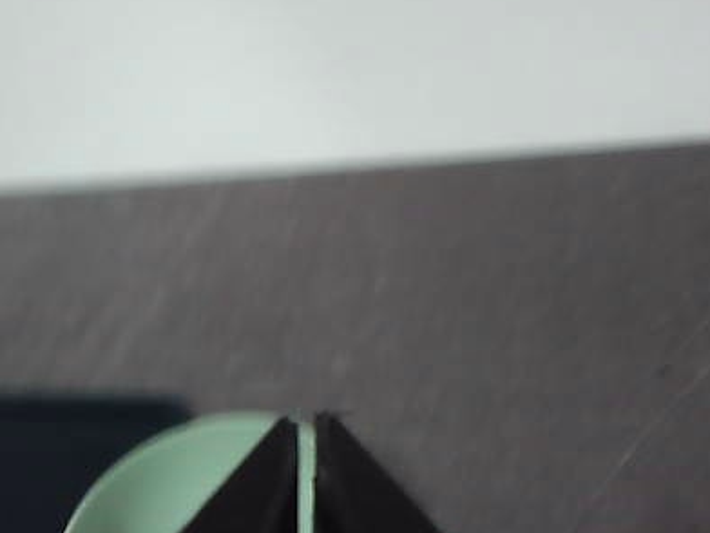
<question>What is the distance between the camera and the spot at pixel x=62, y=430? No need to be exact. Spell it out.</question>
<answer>Forty-nine centimetres</answer>
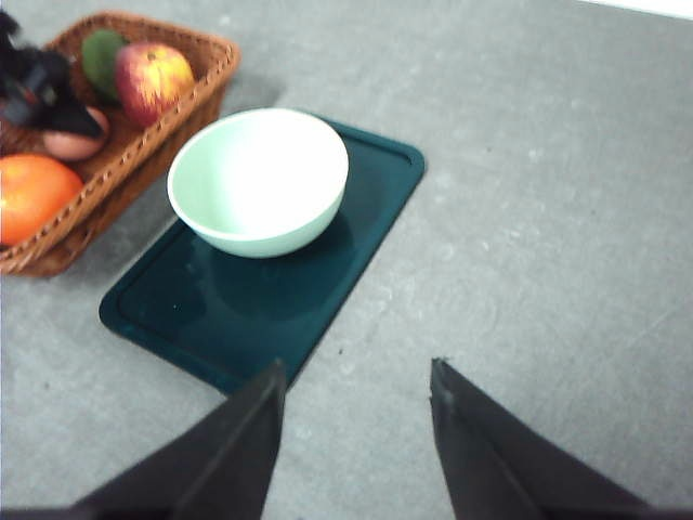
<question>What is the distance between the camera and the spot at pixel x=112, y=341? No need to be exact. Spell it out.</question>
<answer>Thirty-six centimetres</answer>
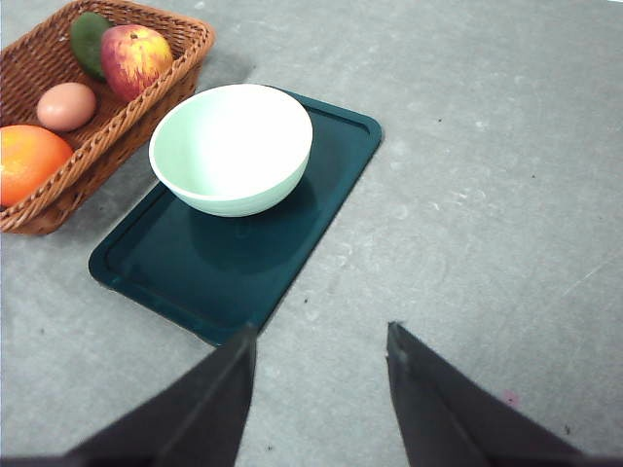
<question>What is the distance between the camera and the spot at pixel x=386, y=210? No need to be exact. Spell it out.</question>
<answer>Thirty-nine centimetres</answer>
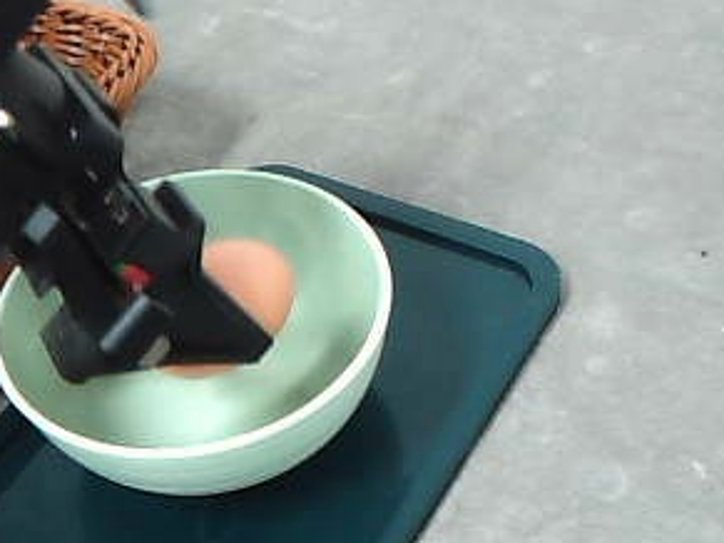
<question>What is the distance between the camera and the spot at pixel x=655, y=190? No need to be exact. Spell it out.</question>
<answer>Forty-nine centimetres</answer>
